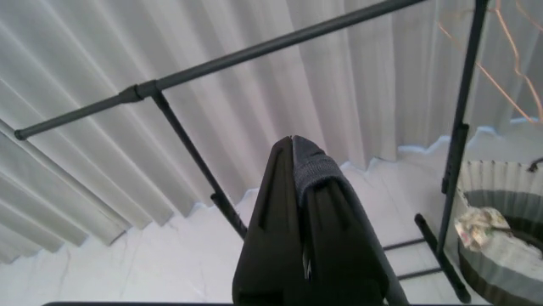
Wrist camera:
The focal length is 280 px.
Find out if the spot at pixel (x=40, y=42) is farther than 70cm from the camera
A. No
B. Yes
B
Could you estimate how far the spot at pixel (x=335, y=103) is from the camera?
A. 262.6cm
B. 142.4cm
B
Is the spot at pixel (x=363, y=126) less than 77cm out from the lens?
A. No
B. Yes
A
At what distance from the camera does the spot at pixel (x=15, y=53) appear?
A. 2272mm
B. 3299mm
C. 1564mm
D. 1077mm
D
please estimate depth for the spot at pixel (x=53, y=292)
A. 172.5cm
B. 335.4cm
A
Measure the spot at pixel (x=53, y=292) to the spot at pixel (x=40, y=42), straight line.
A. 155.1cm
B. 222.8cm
A
